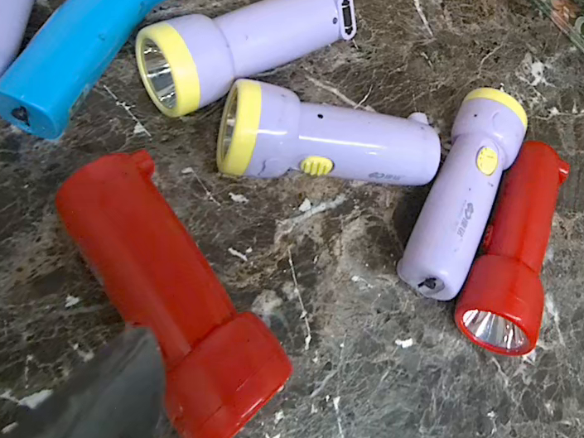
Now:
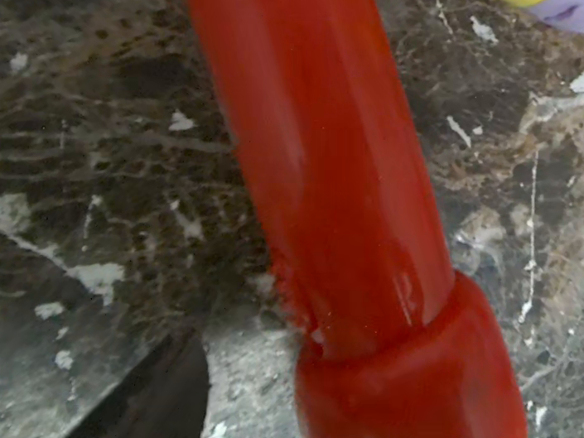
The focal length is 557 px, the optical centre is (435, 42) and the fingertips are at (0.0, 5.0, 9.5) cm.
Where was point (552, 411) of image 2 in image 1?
[344, 397]
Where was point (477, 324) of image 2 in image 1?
[246, 321]
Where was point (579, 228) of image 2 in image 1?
[328, 284]
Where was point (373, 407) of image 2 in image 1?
[197, 370]
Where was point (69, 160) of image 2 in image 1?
[11, 340]
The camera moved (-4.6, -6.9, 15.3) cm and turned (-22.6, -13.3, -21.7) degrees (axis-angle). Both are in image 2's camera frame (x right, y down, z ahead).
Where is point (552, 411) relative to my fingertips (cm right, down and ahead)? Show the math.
In image 1: (344, 397)
Lens distortion: small
Corrected for the turn = (344, 397) rotated by (22.6, 13.3, 21.7) degrees = (409, 113)
Parallax in y = 113 − 411 = -298 px
Pixels from centre = 113 − 42 = 71 px
Depth = (focal length × move down − pixels from centre × move ahead) ÷ parallax = (557 × (-6.9) − 71 × 15.3) ÷ (-298) = (-3843.3 − 1086.3) ÷ (-298) = -4929.6 ÷ (-298) = 16.5 cm
Right of the camera ≈ 3.5 cm
Down from the camera ≈ 10.2 cm
From the fingertips = (right, down, depth) − fingertips = (3.5, 10.2, 16.5) − (0.0, 5.0, 9.5) = (3.5, 5.2, 7.0) cm
Between the fingers? no
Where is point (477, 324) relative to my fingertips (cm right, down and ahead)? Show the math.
In image 1: (246, 321)
Lens distortion: small
Corrected for the turn = (246, 321) rotated by (22.6, 13.3, 21.7) degrees = (352, 24)
Parallax in y = 24 − 324 = -300 px
Pixels from centre = 24 − 42 = -18 px
Depth = (focal length × move down − pixels from centre × move ahead) ÷ parallax = (557 × (-6.9) − (-18) × 15.3) ÷ (-300) = (-3843.3 − (-275.4)) ÷ (-300) = -3567.9 ÷ (-300) = 11.9 cm
Right of the camera ≈ 0.9 cm
Down from the camera ≈ 5.6 cm
From the fingertips = (right, down, depth) − fingertips = (0.9, 5.6, 11.9) − (0.0, 5.0, 9.5) = (0.9, 0.6, 2.4) cm
Between the fingers? no
